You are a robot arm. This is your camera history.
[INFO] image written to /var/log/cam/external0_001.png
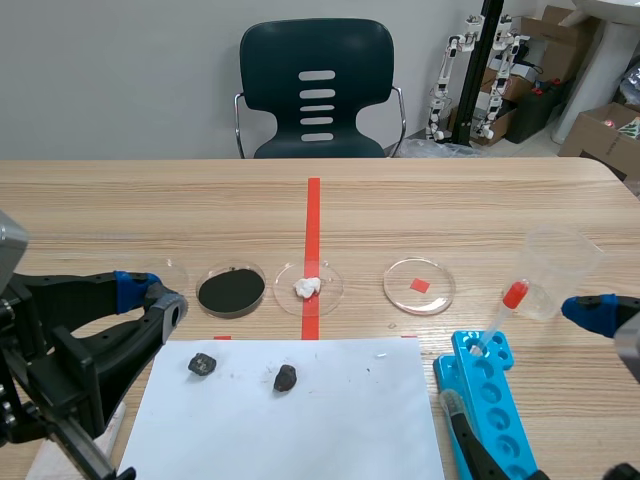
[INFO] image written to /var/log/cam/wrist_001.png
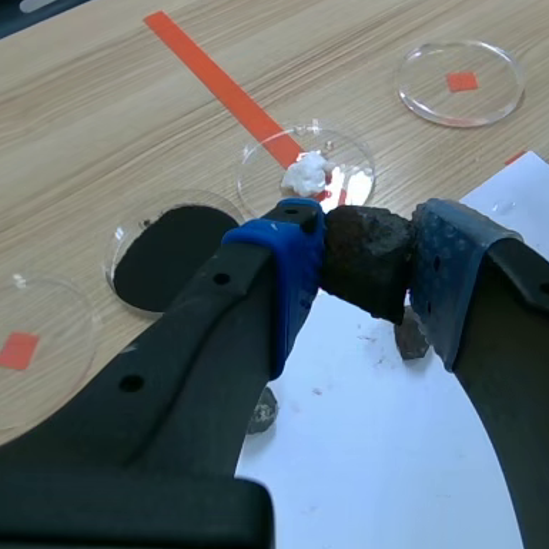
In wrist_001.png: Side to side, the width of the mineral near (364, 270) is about two centimetres.
